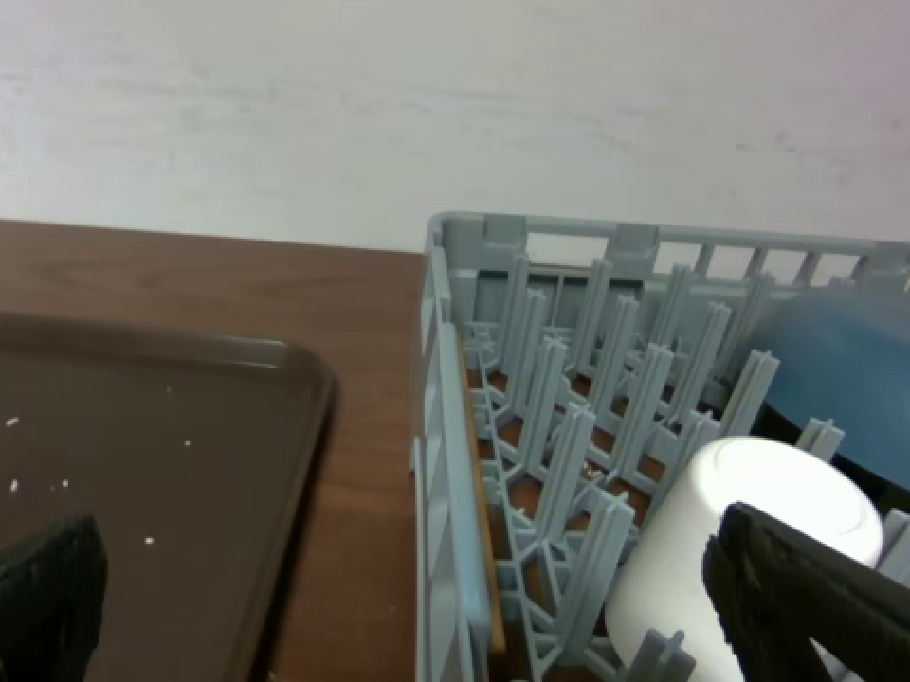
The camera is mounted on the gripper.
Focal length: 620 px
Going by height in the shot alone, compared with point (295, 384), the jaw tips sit lower.
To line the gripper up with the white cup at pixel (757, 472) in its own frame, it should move 5in right and 2in down.
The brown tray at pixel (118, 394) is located 14in from the end effector's fingertips.
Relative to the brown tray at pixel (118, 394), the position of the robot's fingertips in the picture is lower.
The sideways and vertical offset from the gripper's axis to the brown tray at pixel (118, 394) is 7in left and 5in down.
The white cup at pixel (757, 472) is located 7in from the end effector's fingertips.
